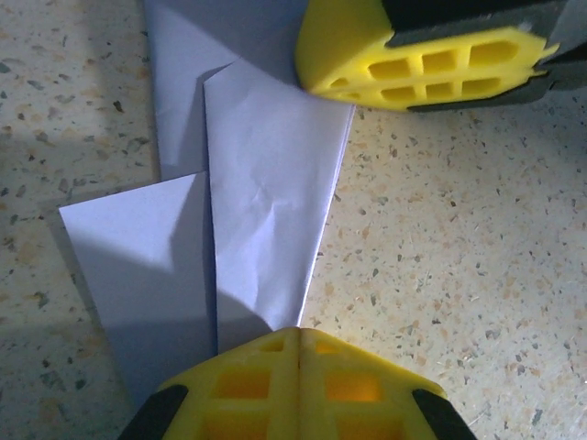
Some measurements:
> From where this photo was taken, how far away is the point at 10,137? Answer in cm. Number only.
8.8
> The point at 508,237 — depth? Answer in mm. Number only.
127
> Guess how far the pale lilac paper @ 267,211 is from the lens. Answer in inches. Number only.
4.0
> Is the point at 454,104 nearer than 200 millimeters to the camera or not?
Yes.
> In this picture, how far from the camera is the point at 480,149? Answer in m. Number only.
0.133
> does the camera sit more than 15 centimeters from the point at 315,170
No.
